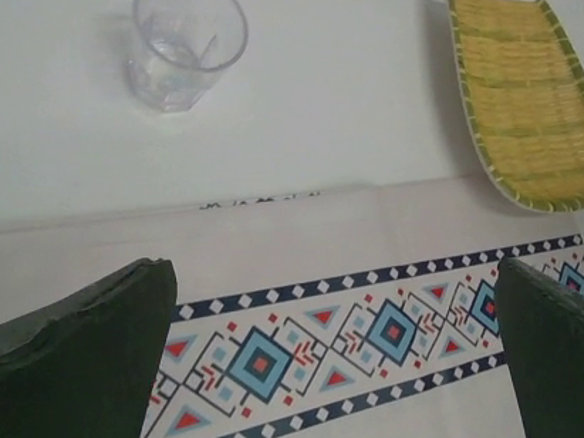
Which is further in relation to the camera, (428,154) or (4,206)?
(428,154)

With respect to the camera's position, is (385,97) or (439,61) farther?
(439,61)

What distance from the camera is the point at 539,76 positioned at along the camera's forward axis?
0.504 metres

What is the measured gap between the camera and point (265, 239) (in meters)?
0.367

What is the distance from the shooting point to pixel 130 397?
0.406 ft

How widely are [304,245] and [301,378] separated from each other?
0.283ft

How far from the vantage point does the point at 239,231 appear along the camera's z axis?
361mm

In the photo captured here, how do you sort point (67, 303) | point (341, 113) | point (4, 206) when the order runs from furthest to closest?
point (341, 113)
point (4, 206)
point (67, 303)

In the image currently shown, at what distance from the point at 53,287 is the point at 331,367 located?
173mm

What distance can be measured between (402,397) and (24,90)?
30.6 cm

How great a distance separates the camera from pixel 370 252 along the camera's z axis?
39.5cm

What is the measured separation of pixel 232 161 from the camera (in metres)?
0.374

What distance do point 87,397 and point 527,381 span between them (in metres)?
0.091

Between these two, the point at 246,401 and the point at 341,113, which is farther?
the point at 341,113

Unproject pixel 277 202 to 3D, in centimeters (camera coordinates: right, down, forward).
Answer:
(-0.9, -1.1, 37.8)

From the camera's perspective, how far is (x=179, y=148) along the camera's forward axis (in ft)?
1.188

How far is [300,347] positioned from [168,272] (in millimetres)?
219

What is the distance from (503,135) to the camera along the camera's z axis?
0.476 m

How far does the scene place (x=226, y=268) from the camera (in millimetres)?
352

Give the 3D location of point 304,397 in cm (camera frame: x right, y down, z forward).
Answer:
(0.8, 11.1, 34.9)

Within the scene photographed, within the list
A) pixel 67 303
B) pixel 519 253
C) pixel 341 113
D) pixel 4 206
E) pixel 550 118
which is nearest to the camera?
pixel 67 303

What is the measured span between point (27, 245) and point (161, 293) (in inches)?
7.86

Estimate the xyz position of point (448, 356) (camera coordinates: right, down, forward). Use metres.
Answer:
(0.113, 0.099, 0.398)
